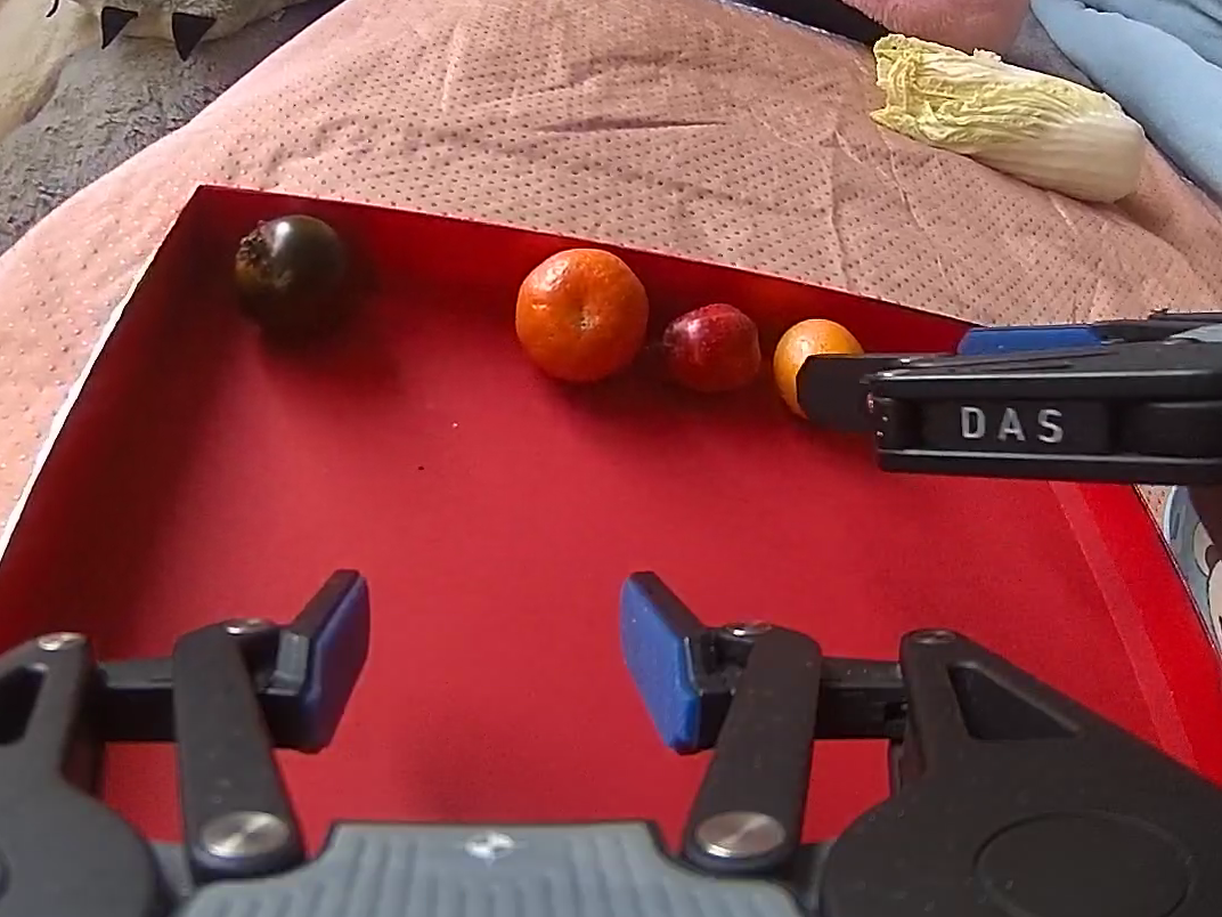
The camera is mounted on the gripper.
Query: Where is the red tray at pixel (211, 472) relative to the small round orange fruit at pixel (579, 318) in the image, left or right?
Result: Left
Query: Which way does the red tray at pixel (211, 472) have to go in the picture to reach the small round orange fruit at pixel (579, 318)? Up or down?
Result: Up
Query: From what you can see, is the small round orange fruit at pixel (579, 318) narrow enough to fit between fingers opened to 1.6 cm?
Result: Nope
